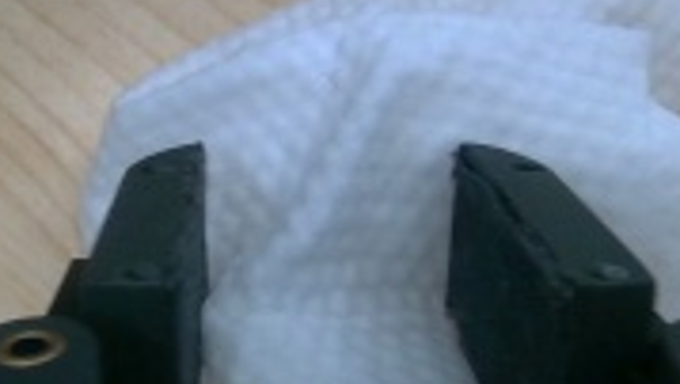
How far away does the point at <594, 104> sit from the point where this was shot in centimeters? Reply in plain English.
Roughly 10.5 centimeters from the viewpoint.
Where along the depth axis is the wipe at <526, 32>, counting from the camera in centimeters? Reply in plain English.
Its depth is about 11.0 centimeters.
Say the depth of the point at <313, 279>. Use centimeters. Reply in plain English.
Around 9.9 centimeters.
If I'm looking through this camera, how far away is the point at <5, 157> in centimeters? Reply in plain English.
Somewhere near 12.9 centimeters.
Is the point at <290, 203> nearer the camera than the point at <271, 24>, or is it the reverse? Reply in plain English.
That would be the point at <290, 203>.
